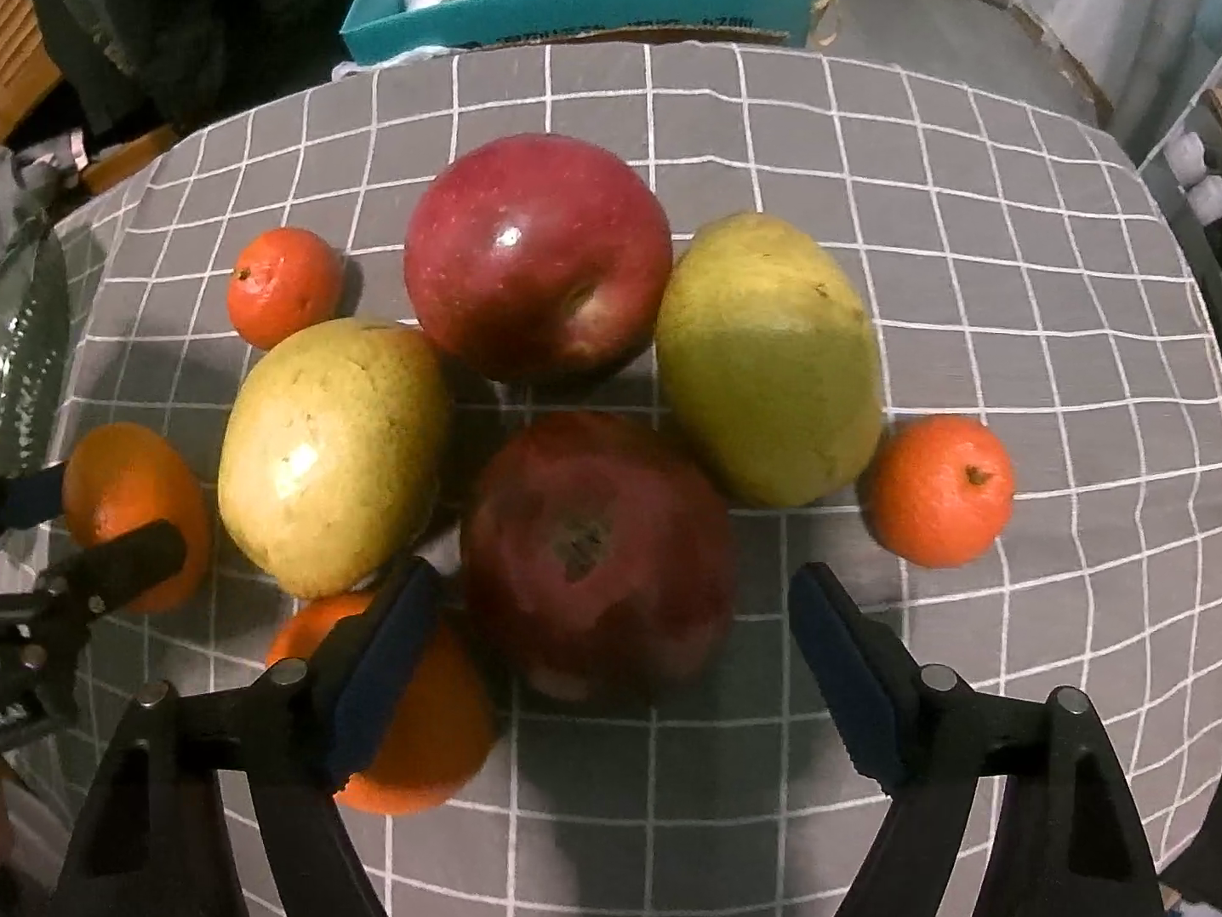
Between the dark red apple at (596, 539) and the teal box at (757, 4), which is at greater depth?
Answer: The teal box.
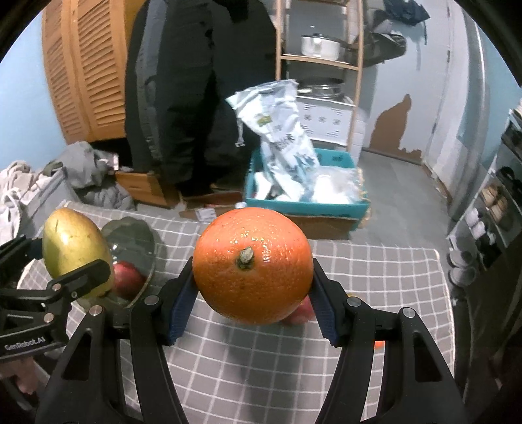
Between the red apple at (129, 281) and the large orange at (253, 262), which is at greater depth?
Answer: The red apple.
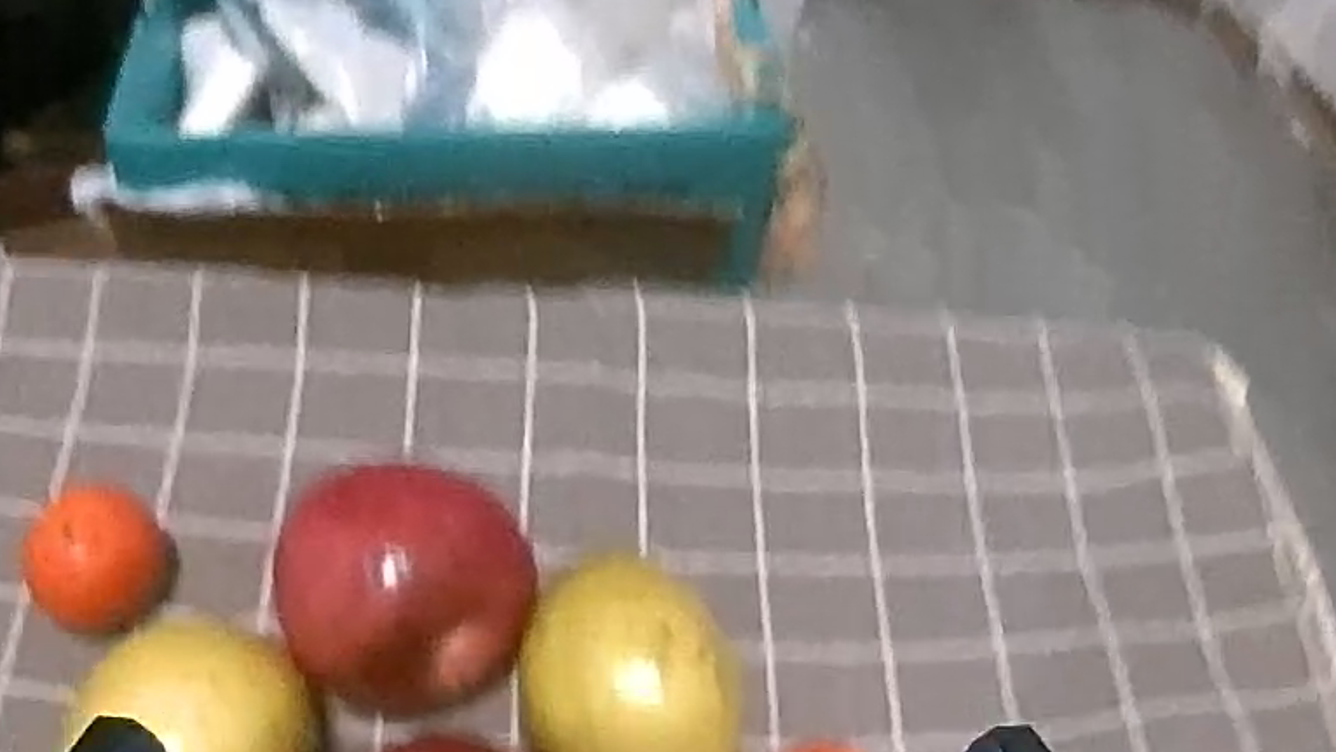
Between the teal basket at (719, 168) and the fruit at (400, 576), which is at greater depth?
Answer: The teal basket.
